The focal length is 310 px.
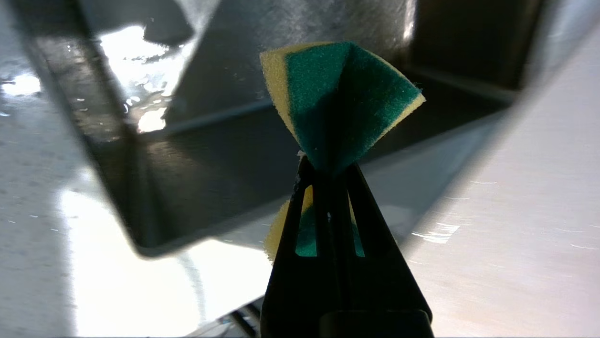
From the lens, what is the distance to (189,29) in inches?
14.62

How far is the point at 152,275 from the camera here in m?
0.236

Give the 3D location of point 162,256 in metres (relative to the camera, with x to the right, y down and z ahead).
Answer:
(-0.106, 0.067, 0.234)

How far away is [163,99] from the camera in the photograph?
1.251 ft

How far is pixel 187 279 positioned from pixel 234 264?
0.131 ft

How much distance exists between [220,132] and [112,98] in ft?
0.413

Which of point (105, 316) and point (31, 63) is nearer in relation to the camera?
point (31, 63)

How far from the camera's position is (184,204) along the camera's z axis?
275mm

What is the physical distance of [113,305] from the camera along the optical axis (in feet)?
0.757

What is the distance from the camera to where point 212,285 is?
270 millimetres

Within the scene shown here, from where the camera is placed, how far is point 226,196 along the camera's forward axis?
0.925 ft

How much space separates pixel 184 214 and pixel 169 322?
9.5 cm

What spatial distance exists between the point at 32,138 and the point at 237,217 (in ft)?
0.470

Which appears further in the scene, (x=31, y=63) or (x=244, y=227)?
(x=244, y=227)

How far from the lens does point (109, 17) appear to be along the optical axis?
1.085 feet

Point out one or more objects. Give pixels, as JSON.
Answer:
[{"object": "board", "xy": [518, 212]}, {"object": "sponge", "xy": [338, 93]}]

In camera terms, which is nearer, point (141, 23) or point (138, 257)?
point (138, 257)

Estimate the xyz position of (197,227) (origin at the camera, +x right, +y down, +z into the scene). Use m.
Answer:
(-0.084, 0.048, 0.251)
